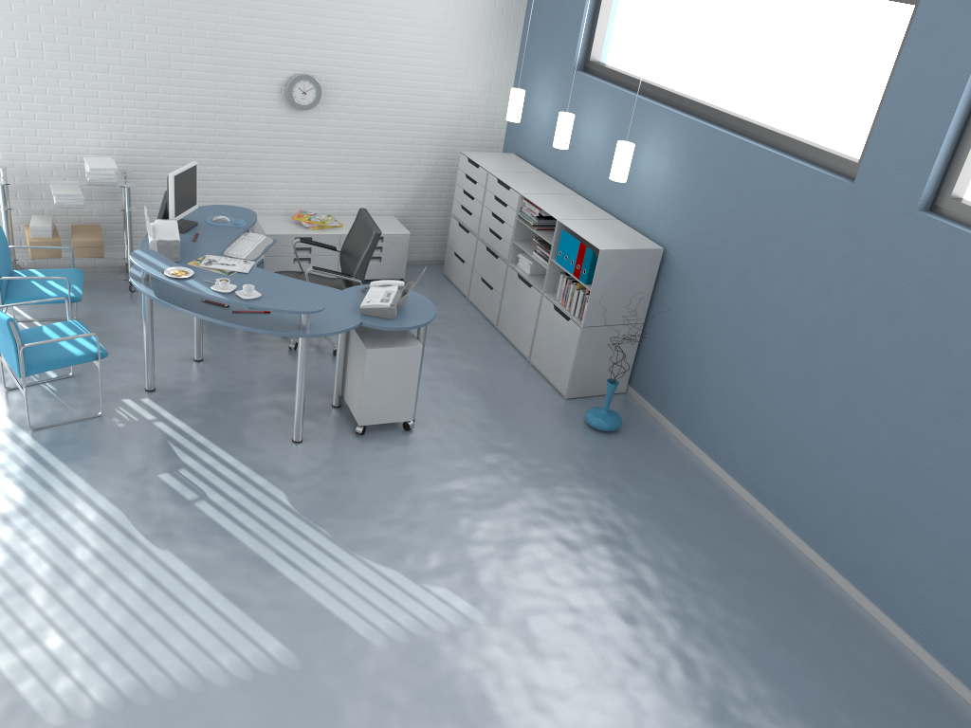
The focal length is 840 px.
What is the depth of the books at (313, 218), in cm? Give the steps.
Opposite edges: (292, 217), (340, 225)
True span ≈ 40.4 cm
Span in the image = √((340 - 292)² + (225 - 217)²) = 49 px
Depth = focal length · true span / span in the image = 840 · 40.4 / 49 = 692.6 cm
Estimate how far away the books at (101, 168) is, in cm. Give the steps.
Opposite edges: (84, 167), (117, 167)
True span ≈ 23.7 cm
Span in the image = 117 - 84 = 33 px
Depth = focal length · true span / span in the image = 840 · 23.7 / 33 = 603.3 cm
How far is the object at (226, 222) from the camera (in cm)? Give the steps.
Opposite edges: (205, 219), (246, 223)
True span ≈ 29.3 cm
Span in the image = √((246 - 205)² + (223 - 219)²) = 41 px
Depth = focal length · true span / span in the image = 840 · 29.3 / 41 = 600.3 cm
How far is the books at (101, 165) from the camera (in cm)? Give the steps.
Opposite edges: (85, 165), (116, 165)
True span ≈ 22.7 cm
Span in the image = 116 - 85 = 31 px
Depth = focal length · true span / span in the image = 840 · 22.7 / 31 = 615.1 cm
